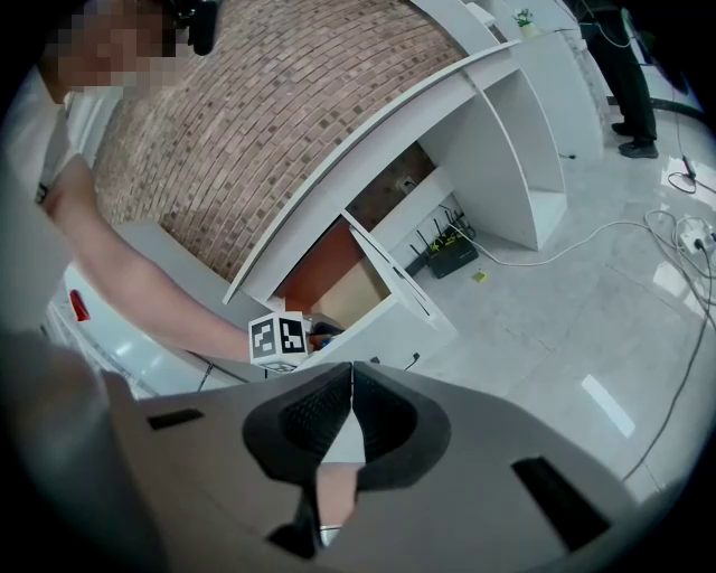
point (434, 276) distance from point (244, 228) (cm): 109.9
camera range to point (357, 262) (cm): 48.7
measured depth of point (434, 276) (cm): 90.7
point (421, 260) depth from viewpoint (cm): 99.9
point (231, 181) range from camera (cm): 68.7
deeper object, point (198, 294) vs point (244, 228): point (244, 228)
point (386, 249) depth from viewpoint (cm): 84.9
